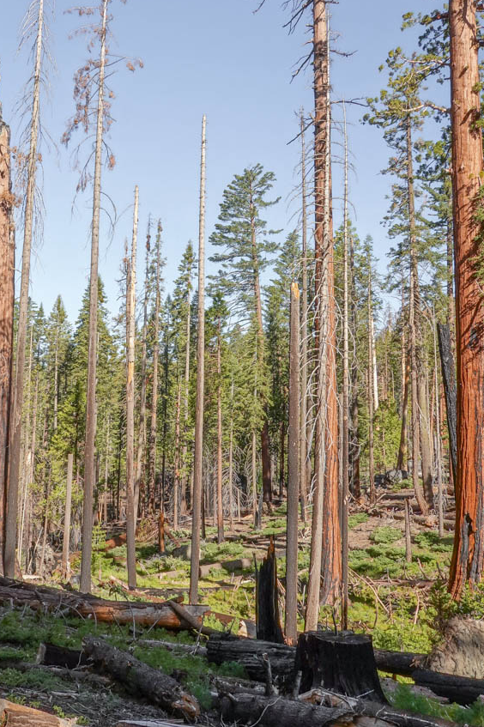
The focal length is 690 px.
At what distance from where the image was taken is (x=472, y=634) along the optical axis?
10000 mm

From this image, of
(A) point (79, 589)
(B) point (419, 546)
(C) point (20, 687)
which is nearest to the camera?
(C) point (20, 687)

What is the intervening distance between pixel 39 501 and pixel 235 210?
23738 mm

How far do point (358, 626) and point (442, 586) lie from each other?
5471mm

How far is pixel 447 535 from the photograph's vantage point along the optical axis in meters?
25.3

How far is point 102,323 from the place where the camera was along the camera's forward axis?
4526 centimetres

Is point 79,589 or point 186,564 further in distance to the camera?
point 186,564

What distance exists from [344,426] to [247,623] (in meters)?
4.08

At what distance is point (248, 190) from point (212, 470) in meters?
19.5

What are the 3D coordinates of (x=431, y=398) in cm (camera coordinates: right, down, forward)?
(1099, 190, 4208)

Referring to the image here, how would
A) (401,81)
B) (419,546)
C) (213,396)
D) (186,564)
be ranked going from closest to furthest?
(401,81)
(419,546)
(186,564)
(213,396)

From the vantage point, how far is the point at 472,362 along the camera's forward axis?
1086cm

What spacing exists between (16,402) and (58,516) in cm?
3174

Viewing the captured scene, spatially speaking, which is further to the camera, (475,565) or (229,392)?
(229,392)

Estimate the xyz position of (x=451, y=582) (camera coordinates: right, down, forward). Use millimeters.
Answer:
(3106, 3221, 11135)

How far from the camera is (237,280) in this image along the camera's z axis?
4014cm

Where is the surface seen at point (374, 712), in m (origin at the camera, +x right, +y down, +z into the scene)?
(0.98, 2.60, 5.66)

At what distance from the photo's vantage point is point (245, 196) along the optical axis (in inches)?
1566

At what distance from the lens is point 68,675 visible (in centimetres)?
651

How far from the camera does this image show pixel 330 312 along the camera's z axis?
1314 centimetres

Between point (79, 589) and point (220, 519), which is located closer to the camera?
point (79, 589)

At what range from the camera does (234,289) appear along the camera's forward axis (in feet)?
131

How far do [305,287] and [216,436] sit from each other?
98.5 feet
